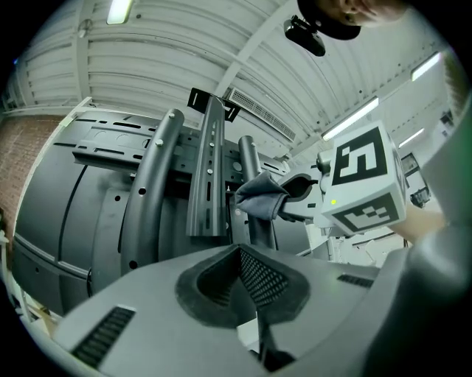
Q: Ignore everything else; how wide is the cloth at <261, 198>? [cm]
A: Approx. 6.7 cm.
Q: The cloth at <261, 198> — depth? [cm]
A: Approx. 17.2 cm.
